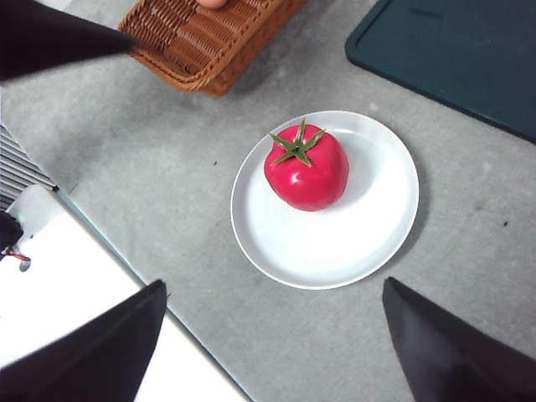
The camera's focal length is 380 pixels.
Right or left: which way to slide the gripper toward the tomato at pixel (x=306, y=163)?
Right
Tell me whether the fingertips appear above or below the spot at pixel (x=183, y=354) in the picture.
Above
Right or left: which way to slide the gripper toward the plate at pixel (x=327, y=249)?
Right
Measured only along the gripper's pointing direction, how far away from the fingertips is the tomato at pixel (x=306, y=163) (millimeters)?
Around 208 millimeters
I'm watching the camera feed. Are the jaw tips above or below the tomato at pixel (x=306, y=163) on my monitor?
Below
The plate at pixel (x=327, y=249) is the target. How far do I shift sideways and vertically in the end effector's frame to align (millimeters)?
Right 50 millimeters, down 103 millimeters
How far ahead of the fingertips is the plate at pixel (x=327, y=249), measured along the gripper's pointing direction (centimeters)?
Around 21.5 centimeters
